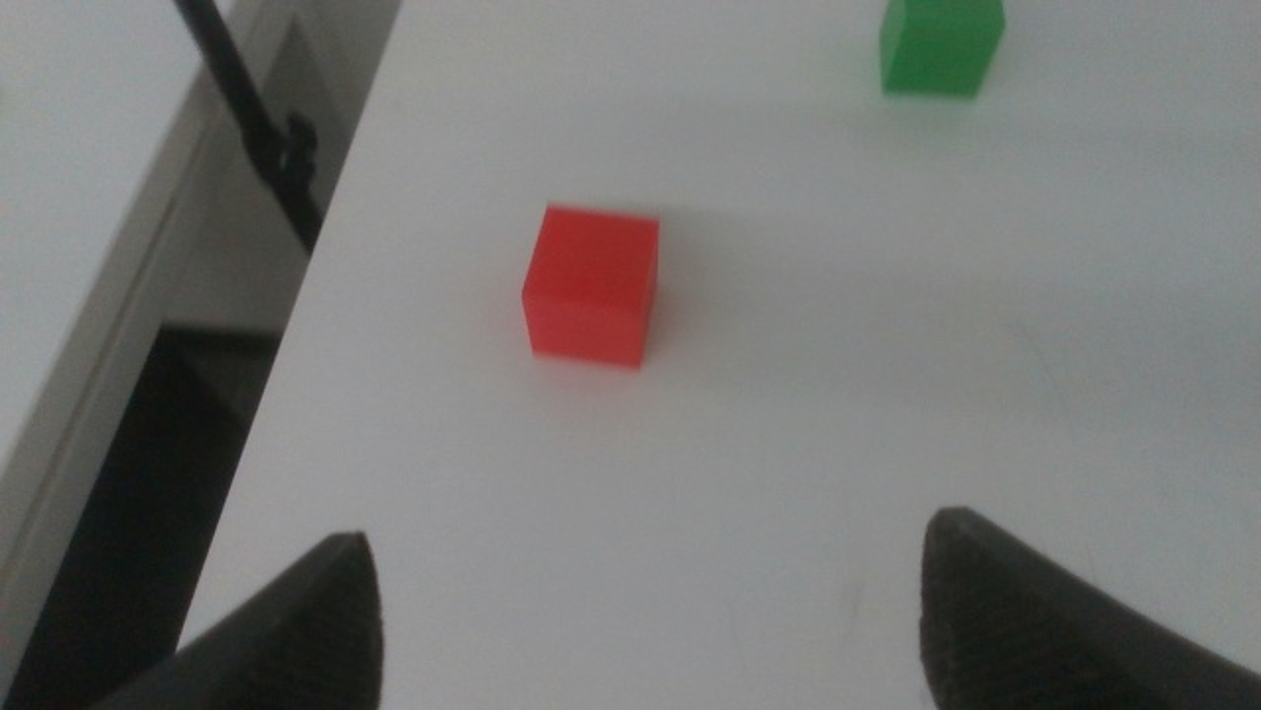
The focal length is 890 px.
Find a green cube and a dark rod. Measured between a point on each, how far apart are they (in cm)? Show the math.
Green cube: at (938, 46), depth ≈ 45.0 cm
Dark rod: at (249, 99), depth ≈ 48.5 cm
Offset across the image ≈ 36.2 cm
Depth offset = 48.5 - 45.0 = 3.5 cm
Total distance = sqrt(offset across the image^2 + depth offset^2) = sqrt(36.2^2 + 3.5^2) = 36.4 cm
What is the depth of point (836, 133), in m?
0.464
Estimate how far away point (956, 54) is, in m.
0.452
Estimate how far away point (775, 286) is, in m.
0.416
